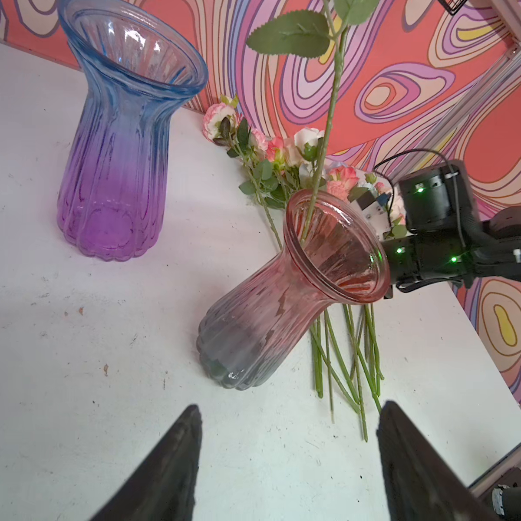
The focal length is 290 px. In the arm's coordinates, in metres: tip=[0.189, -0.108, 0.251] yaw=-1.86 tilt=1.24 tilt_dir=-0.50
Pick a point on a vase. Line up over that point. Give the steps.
Vase: at (252, 328)
Where the gripper would land: (137, 491)
Offset right in the picture ≈ 0.049 m
Offset up in the picture ≈ 0.109 m
Picture right, in the arm's axes = (cos(yaw), sin(yaw)) = (cos(-1.86), sin(-1.86)) = (-0.285, -0.958)
Picture up, in the arm's axes = (-sin(yaw), cos(yaw)) = (0.958, -0.285)
Move = offset right × picture right + offset up × picture up = 0.049 × (-0.285, -0.958) + 0.109 × (0.958, -0.285) = (0.090, -0.078) m
Goal = tip + move = (0.189, -0.108) + (0.090, -0.078) = (0.279, -0.186) m
Distance to move = √(0.090² + (-0.078)²) = 0.119 m
Lined up before the move (within 0.02 m)? 0.119 ≥ 0.02, so no
